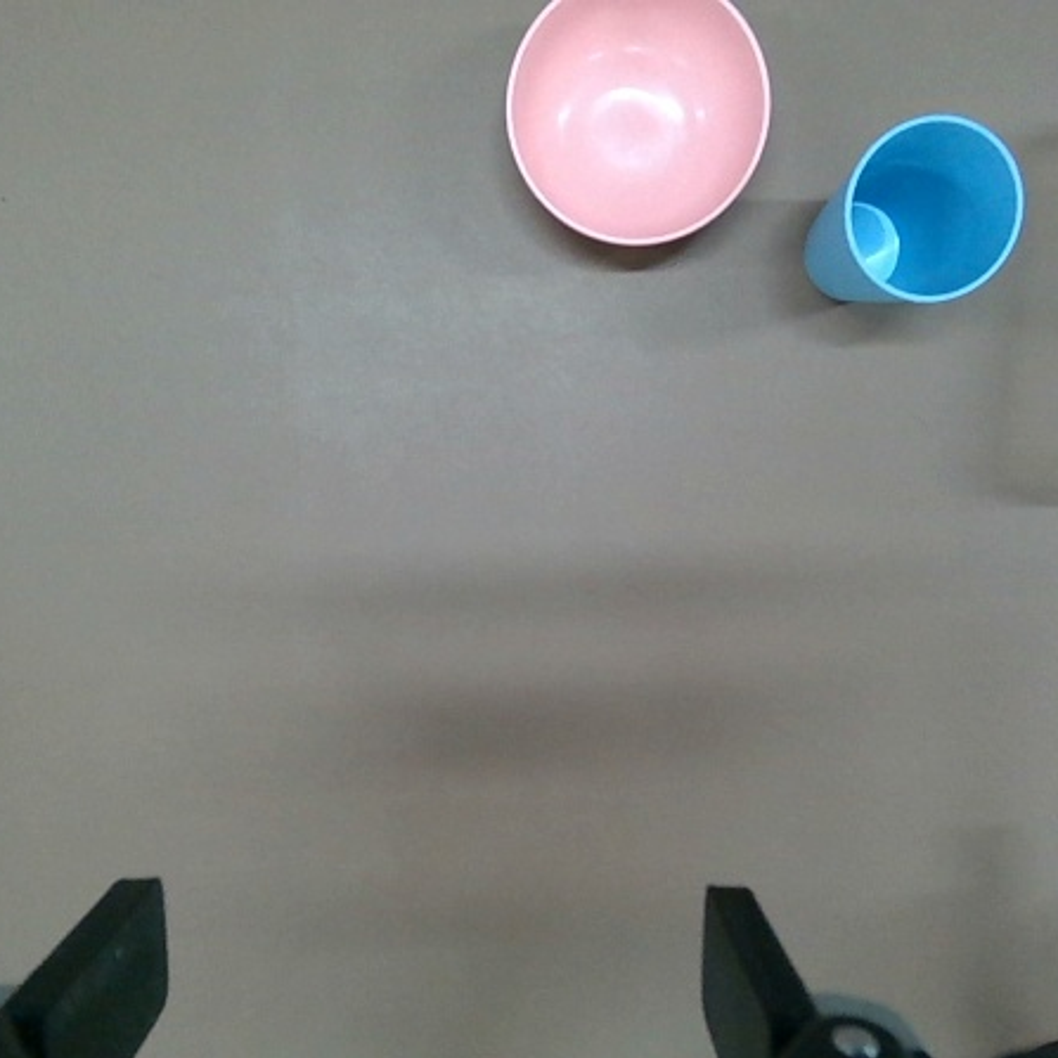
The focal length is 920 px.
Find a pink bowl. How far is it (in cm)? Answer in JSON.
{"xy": [635, 95], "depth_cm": 50.3}
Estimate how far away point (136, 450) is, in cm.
55.0
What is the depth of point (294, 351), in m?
0.540
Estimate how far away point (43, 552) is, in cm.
56.1
